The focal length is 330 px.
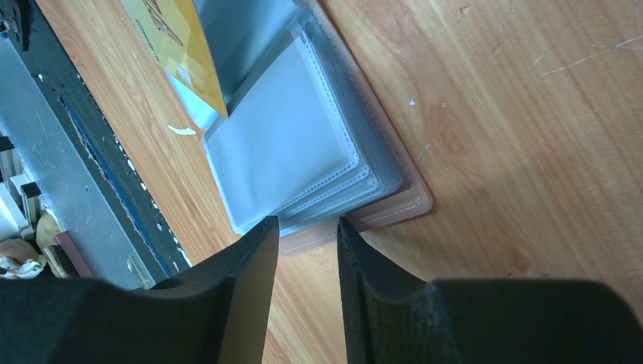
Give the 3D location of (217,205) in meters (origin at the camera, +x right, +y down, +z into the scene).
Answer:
(-0.069, 0.018, 0.225)

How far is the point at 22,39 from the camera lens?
0.337 metres

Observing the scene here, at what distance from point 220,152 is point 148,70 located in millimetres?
104

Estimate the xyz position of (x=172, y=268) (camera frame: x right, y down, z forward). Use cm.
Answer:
(-15.0, 9.1, 33.3)

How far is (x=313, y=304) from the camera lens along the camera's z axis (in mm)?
196

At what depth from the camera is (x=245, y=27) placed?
0.438 feet

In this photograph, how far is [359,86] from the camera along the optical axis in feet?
0.392

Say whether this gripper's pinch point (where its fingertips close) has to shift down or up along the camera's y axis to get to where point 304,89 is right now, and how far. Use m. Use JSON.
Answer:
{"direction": "up", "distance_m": 0.052}

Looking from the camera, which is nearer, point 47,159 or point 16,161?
point 47,159

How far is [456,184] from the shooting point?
0.369 ft

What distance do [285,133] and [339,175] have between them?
0.029m

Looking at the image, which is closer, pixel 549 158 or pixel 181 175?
pixel 549 158

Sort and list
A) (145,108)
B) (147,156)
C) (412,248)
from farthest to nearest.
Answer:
(147,156)
(145,108)
(412,248)

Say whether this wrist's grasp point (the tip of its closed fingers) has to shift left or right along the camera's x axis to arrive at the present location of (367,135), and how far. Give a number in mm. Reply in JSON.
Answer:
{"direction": "right", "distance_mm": 23}

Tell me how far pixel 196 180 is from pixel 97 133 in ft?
0.570

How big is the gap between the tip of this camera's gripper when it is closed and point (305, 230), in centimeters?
2.4

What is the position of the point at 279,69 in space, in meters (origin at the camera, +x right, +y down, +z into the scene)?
(-0.015, -0.041, 0.121)

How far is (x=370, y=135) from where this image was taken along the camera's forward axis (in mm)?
115

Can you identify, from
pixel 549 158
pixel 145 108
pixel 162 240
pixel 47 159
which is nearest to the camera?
pixel 549 158

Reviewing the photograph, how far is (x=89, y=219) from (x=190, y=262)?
278 mm

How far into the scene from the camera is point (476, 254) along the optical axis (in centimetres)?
11.7

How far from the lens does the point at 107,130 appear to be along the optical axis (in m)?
0.307

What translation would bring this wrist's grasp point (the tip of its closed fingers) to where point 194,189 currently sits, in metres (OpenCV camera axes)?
(-0.085, -0.012, 0.089)

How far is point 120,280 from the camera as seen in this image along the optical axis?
49.8 cm

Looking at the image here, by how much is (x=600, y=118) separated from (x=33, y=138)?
0.678 metres

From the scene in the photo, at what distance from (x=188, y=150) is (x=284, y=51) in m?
0.132

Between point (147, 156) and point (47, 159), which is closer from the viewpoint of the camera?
point (147, 156)
